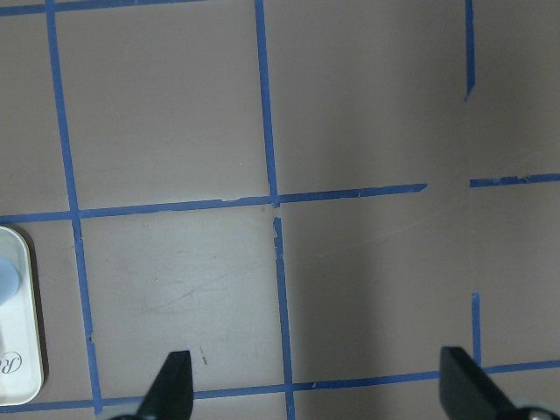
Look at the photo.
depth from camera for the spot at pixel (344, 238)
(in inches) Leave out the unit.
19.5
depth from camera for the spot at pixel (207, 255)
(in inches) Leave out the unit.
19.4
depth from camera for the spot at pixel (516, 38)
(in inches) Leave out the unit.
18.8
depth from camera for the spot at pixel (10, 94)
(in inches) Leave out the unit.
18.5
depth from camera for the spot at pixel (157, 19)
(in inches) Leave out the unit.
18.3
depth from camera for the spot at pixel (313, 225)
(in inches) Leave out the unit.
19.4
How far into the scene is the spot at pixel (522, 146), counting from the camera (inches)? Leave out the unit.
19.3
